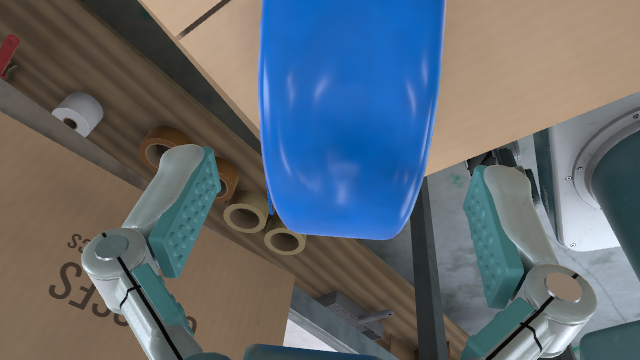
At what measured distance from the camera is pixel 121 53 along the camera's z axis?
0.856 meters

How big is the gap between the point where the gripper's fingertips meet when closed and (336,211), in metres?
0.032

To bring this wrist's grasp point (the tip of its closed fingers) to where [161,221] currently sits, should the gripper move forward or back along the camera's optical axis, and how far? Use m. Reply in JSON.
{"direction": "back", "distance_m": 0.023}

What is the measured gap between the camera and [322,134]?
0.135 meters

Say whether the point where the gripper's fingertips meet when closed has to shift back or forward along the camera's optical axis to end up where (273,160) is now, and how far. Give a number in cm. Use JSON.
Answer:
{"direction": "forward", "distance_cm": 1.8}

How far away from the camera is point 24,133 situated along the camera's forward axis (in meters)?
0.321

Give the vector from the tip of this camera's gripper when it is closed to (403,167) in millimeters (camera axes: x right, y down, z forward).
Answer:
(20, -2, 14)

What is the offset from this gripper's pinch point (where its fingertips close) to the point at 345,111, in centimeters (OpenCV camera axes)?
(0.2, -2.0, 1.1)

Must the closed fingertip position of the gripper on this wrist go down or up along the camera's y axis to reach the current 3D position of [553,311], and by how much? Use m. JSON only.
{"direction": "down", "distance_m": 0.026}

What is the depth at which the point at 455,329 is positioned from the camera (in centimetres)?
141.8

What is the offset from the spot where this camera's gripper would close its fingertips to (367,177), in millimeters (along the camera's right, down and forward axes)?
(10, 1, 20)

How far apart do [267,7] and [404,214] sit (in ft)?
0.264

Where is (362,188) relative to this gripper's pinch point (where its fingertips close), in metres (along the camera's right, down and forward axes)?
(0.008, 0.004, 0.022)

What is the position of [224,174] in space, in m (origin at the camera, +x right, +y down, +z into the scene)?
(-0.221, -0.013, 0.988)

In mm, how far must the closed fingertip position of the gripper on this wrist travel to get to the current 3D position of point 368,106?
25

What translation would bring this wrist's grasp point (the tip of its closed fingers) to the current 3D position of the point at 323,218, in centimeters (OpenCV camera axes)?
(-0.4, 1.5, 3.2)

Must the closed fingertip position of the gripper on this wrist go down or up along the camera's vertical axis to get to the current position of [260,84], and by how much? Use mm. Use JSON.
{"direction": "up", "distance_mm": 28}

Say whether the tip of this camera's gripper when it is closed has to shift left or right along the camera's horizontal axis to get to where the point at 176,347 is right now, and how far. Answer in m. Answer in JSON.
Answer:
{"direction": "left", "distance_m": 0.032}

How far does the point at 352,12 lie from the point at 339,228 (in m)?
0.075

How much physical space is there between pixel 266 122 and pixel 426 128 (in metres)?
0.049
